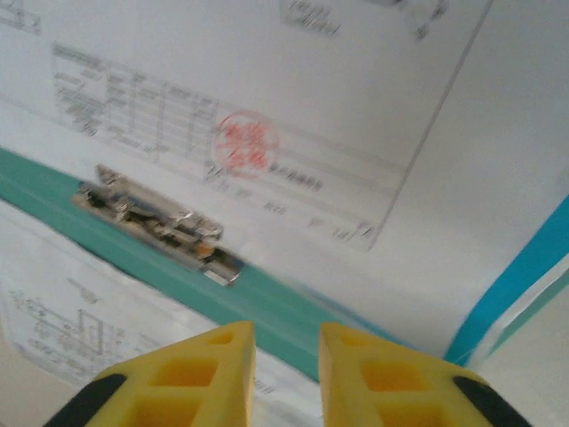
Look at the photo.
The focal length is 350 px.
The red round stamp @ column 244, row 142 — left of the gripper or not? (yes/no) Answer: Yes.
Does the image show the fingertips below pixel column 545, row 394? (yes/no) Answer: No.
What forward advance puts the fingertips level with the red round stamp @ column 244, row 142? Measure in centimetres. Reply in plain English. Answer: Around 5.7 centimeters forward.
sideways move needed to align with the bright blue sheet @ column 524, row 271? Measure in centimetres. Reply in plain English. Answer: Just about 7.6 centimeters right.
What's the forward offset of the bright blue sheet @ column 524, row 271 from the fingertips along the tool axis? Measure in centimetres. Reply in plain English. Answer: 2.3 centimeters in the pointing direction.
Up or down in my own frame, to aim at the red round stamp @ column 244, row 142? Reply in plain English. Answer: That's a move up.
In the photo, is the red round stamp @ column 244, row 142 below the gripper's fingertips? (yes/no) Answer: No.
